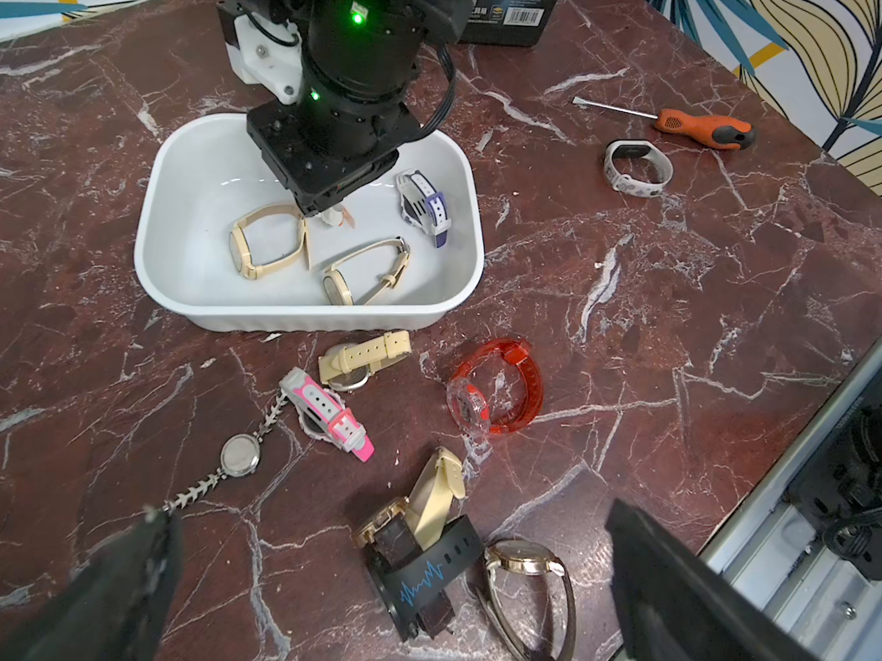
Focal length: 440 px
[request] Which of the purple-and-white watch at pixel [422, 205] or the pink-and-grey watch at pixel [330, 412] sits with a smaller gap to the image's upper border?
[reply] The purple-and-white watch.
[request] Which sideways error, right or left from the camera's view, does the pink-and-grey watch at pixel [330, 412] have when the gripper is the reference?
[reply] Left.
